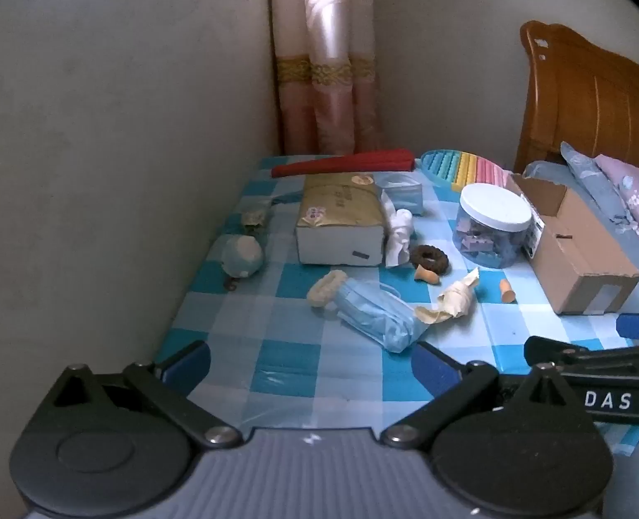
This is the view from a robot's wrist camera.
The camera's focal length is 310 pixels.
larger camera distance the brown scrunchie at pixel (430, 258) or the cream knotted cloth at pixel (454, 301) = the brown scrunchie
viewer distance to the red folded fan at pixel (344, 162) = 576 millimeters
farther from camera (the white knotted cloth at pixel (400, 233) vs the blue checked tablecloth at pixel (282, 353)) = the white knotted cloth
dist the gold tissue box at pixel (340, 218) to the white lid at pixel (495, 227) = 185 millimeters
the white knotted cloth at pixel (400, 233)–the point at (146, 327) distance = 303 millimeters
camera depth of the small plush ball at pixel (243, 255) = 328 millimeters
